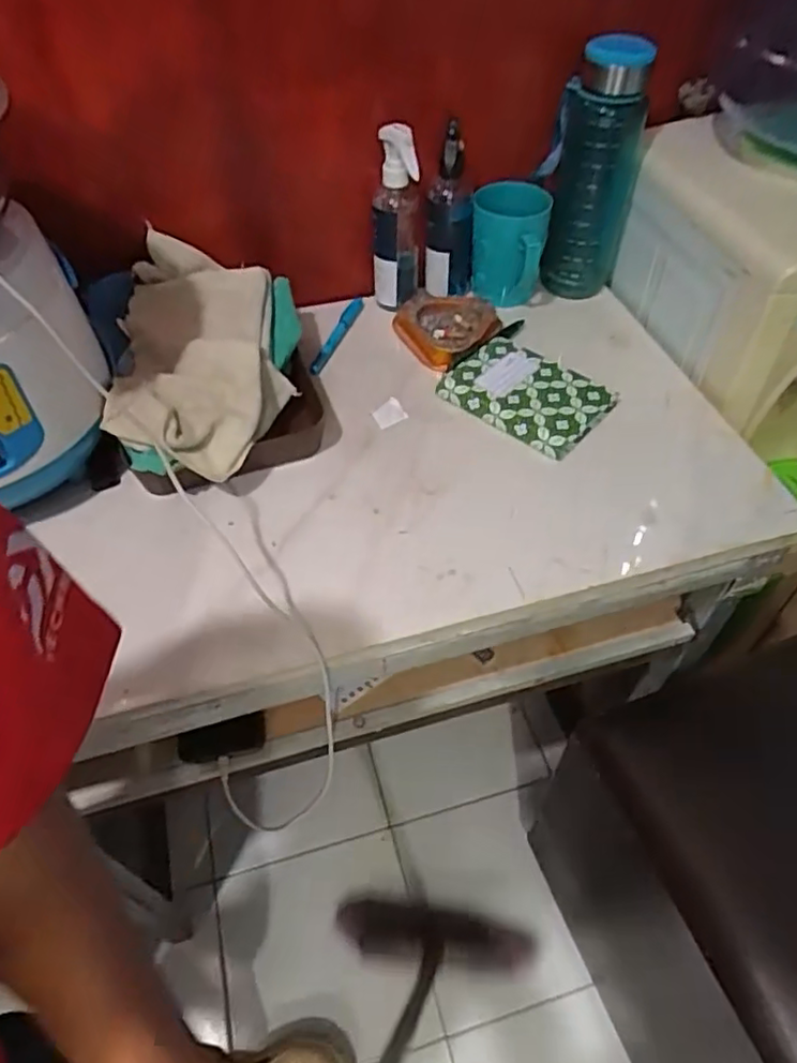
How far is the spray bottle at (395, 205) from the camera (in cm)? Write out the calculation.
Edges: (397, 122), (394, 310)
Physical span ≈ 20.1 cm
Apparent span = √((397 − 394)² + (310 − 122)²) = 188 px
Focal length ≈ 680 px
Depth = focal length × physical span / apparent span = 680 × 20.1 / 188 = 72.7 cm
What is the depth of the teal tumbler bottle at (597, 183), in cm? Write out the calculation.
Edges: (620, 33), (558, 297)
Physical span ≈ 28.9 cm
Apparent span = √((620 − 558)² + (297 − 33)²) = 271 px
Depth = focal length × physical span / apparent span = 680 × 28.9 / 271 = 72.5 cm
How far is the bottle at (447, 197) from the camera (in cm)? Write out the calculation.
Edges: (452, 118), (446, 296)
Physical span ≈ 19.2 cm
Apparent span = √((452 − 446)² + (296 − 118)²) = 178 px
Depth = focal length × physical span / apparent span = 680 × 19.2 / 178 = 73.3 cm
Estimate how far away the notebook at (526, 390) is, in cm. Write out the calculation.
Edges: (460, 361), (589, 432)
Physical span ≈ 14.8 cm
Apparent span = √((589 − 460)² + (432 − 361)²) = 147 px
Depth = focal length × physical span / apparent span = 680 × 14.8 / 147 = 68.5 cm
